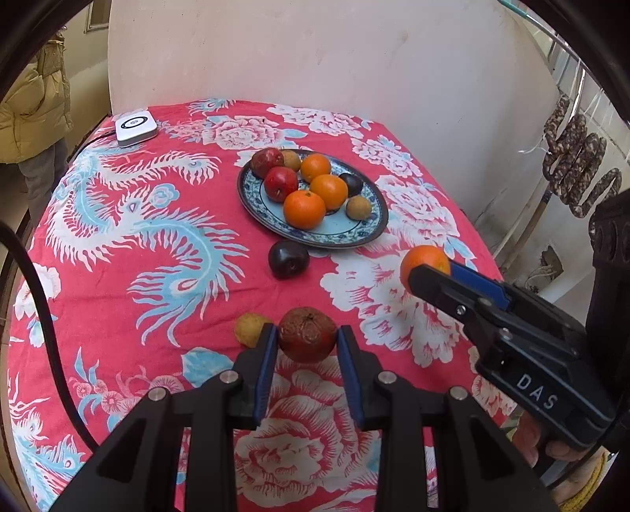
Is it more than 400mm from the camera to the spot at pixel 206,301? nope
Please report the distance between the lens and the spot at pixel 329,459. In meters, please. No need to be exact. The spot at pixel 329,459 appears at a camera distance of 0.11m.
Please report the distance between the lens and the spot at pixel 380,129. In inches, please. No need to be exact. In this image, the depth of the spot at pixel 380,129 is roughly 17in.
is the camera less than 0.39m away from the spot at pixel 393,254 yep
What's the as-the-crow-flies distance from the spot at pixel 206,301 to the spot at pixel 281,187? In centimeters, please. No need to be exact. The spot at pixel 206,301 and the spot at pixel 281,187 sit about 11cm from each other.
